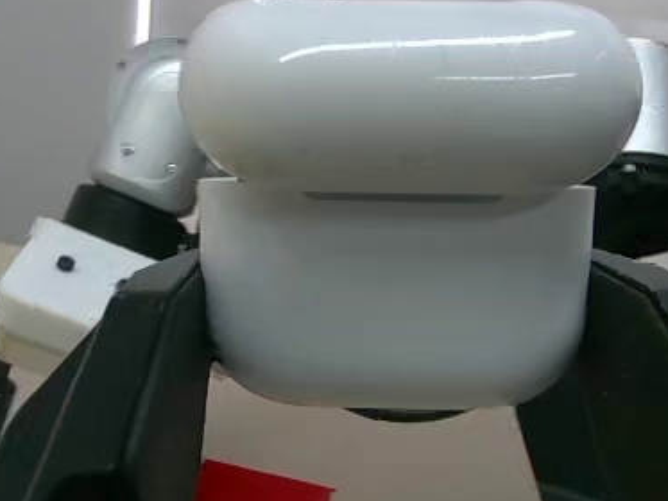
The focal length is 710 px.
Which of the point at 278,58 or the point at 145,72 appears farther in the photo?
the point at 145,72

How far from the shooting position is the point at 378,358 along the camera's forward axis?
88mm

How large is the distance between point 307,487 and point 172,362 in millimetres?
282

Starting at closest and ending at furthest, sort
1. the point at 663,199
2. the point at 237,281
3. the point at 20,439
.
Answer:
the point at 20,439 < the point at 237,281 < the point at 663,199

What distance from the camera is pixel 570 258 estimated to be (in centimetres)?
8.6

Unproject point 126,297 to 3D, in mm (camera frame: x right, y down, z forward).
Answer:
(-24, 5, 81)

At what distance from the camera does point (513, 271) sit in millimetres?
85

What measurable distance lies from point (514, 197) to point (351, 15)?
0.028 m

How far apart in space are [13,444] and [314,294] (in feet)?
0.123

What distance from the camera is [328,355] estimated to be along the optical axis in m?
0.088

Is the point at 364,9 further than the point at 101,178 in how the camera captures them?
No

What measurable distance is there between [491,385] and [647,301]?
0.070 ft

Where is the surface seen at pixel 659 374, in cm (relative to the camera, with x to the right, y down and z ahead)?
(3.3, 1.3, 7.3)

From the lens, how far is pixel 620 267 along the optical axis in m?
0.089

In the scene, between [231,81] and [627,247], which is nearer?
[231,81]

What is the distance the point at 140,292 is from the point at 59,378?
0.015m

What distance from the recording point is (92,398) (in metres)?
0.065

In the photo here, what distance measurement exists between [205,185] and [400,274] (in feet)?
0.088

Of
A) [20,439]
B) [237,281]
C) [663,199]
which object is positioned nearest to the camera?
[20,439]

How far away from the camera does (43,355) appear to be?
0.228 meters

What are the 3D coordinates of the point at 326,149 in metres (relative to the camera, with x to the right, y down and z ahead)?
(-0.001, -0.011, 0.075)

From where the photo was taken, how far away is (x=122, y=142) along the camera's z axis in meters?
0.278

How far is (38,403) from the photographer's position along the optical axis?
0.220 feet
